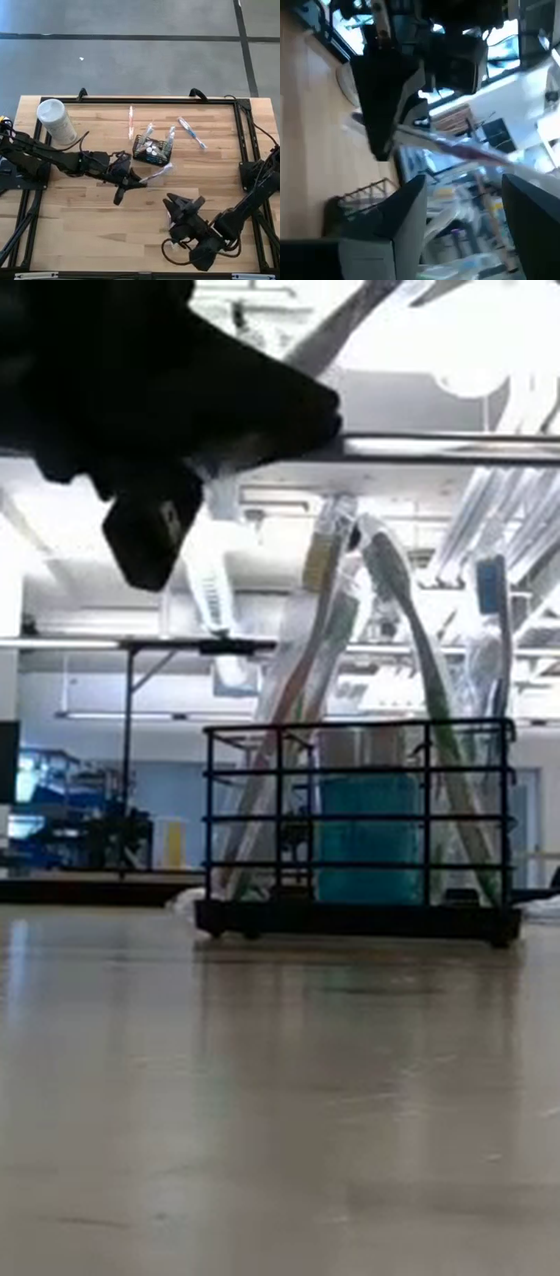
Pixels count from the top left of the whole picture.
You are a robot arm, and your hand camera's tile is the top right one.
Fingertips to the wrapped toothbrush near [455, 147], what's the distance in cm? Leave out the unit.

7.5

